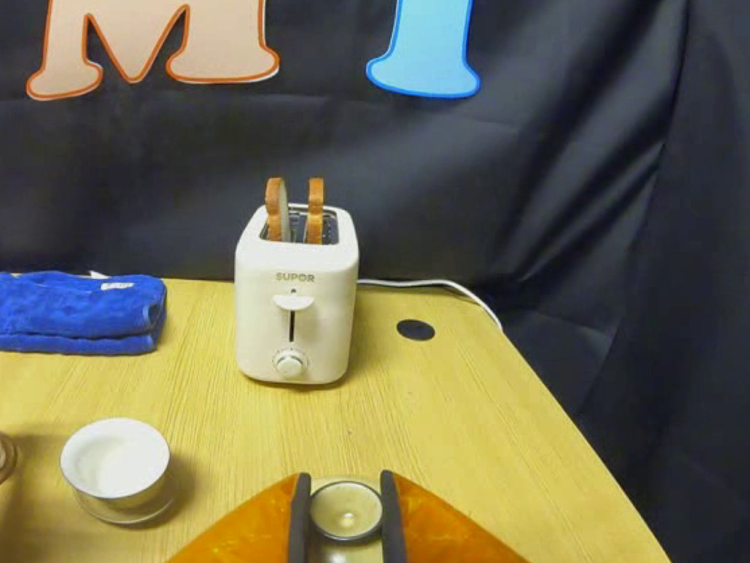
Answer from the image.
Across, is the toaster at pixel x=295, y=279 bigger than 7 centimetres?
yep

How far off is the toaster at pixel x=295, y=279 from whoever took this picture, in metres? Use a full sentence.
The estimated depth of the toaster at pixel x=295, y=279 from the camera is 0.415 metres.

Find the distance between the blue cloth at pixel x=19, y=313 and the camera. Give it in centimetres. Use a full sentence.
Seen from the camera, the blue cloth at pixel x=19, y=313 lies at a depth of 47.3 centimetres.

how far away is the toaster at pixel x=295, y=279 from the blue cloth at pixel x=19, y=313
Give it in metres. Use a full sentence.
The straight-line distance between the blue cloth at pixel x=19, y=313 and the toaster at pixel x=295, y=279 is 0.410 metres.

